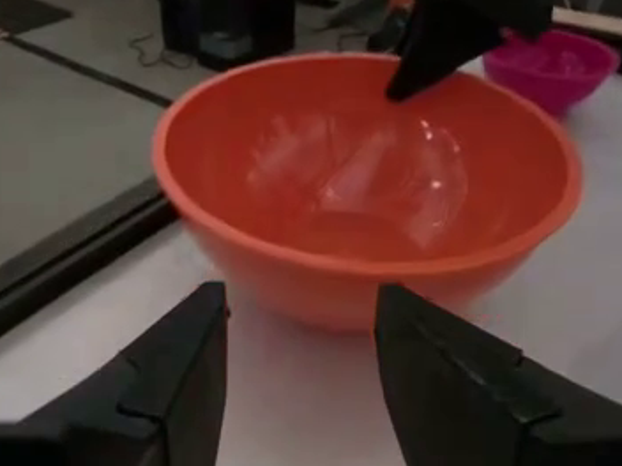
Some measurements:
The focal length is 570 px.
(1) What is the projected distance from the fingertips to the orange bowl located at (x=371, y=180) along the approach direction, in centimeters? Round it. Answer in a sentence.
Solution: The approach-axis offset between the TCP and the orange bowl located at (x=371, y=180) is 28 centimeters.
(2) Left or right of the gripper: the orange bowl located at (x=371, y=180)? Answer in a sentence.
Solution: With the gripper as reference, the orange bowl located at (x=371, y=180) sits to the right.
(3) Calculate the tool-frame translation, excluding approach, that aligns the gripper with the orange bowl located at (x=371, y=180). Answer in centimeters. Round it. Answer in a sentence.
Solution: The alignment correction needed for the orange bowl located at (x=371, y=180) in the gripper's own frame is 6 centimeters to the right and 6 centimeters down.
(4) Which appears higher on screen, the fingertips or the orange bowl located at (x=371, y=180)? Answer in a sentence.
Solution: In the frame, the orange bowl located at (x=371, y=180) appears higher than the fingertips.
